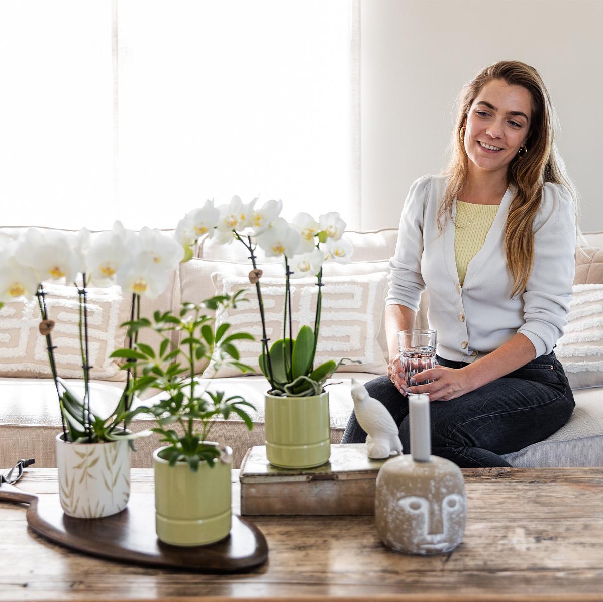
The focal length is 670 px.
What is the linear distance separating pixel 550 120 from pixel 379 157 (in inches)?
51.4

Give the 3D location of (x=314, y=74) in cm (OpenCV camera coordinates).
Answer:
(6, -103, 306)

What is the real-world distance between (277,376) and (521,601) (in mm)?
480

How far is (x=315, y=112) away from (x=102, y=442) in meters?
2.38

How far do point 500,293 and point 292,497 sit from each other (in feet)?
3.22

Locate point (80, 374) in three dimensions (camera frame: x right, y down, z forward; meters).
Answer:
(-0.74, 0.25, 2.26)

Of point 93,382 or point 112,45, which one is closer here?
point 93,382

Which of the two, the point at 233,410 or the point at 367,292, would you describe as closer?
the point at 233,410

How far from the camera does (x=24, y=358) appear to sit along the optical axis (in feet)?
7.41

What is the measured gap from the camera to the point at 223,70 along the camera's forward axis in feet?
10.1

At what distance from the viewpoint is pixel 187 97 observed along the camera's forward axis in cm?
309

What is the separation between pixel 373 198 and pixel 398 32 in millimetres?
753

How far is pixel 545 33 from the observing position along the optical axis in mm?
2980

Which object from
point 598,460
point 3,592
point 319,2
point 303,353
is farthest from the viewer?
point 319,2

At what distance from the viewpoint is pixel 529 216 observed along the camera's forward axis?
1.80 metres

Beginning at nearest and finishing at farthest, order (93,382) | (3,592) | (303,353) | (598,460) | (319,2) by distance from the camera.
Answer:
(3,592)
(303,353)
(598,460)
(93,382)
(319,2)

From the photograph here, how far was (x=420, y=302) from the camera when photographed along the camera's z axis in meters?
2.45

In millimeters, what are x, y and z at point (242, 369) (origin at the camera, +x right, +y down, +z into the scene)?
(-82, 95, 933)

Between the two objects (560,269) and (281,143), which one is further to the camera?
(281,143)

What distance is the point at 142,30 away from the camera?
307cm

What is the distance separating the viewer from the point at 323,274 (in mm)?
2432

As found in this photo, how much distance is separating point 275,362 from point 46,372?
1.43m

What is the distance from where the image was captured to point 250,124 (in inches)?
122
